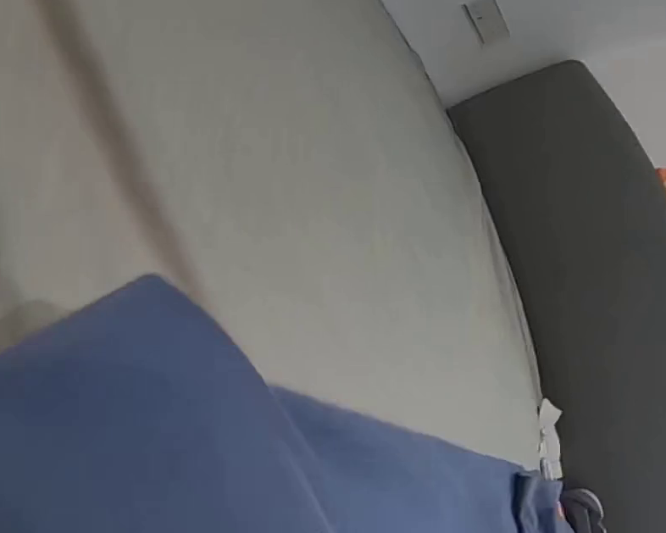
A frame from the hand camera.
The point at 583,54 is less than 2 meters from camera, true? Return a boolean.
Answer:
True
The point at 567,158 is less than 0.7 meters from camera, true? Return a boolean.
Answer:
False
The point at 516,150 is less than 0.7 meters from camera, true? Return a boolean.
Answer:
False
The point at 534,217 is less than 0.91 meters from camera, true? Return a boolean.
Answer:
False
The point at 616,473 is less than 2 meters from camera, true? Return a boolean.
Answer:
True
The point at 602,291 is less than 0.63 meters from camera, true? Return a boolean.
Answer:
False
